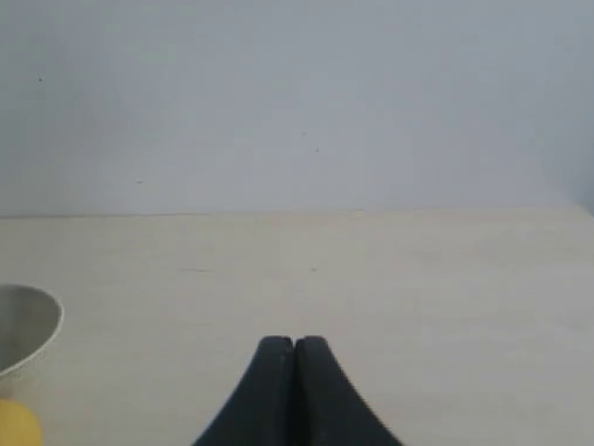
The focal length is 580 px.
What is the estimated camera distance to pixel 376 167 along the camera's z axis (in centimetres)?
68.9

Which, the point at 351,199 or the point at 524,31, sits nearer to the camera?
the point at 524,31

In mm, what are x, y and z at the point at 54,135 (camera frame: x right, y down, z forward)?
(-270, -97, 645)

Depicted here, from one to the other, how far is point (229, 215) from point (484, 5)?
0.36m

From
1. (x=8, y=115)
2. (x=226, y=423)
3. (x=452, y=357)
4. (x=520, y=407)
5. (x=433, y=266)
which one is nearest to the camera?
(x=226, y=423)

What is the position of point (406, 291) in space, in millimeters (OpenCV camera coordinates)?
(103, 64, 549)

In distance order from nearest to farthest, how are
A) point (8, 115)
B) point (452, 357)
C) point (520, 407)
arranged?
point (520, 407), point (452, 357), point (8, 115)

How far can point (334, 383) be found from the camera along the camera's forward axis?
9.6 centimetres

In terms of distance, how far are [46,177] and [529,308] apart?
0.53 metres

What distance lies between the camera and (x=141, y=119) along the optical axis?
25.30 inches

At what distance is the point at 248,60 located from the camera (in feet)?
2.03

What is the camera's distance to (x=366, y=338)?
1.576ft

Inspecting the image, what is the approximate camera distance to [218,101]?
0.64 meters

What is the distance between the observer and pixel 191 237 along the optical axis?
2.106 ft

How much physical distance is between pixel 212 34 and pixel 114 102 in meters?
0.13

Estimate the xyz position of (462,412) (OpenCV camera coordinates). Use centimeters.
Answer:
(11.5, 13.1, 40.6)

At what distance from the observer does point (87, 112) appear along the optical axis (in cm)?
63.5

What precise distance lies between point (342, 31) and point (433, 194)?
0.23 meters

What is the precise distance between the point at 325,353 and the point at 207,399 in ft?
1.06

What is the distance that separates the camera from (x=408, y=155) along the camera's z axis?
0.69 m

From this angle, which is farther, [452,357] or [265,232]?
[265,232]

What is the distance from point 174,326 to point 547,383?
29.4 centimetres

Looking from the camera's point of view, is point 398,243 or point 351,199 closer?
point 398,243
